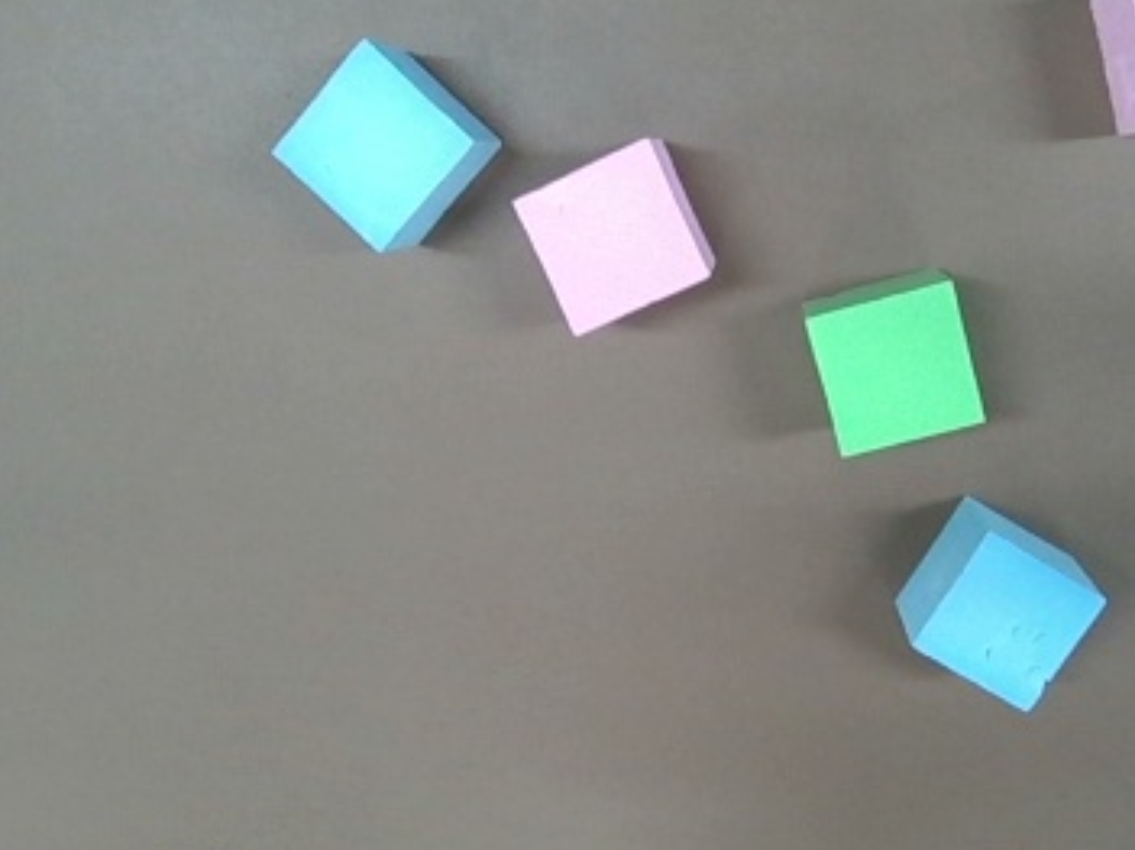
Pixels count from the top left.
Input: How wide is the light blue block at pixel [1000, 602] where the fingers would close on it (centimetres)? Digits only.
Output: 7.3
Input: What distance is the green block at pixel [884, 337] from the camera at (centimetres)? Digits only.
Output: 50.5
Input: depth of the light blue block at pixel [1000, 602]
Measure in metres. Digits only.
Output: 0.529
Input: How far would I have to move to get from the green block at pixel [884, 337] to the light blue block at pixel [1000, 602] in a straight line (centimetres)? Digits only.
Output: 12.4
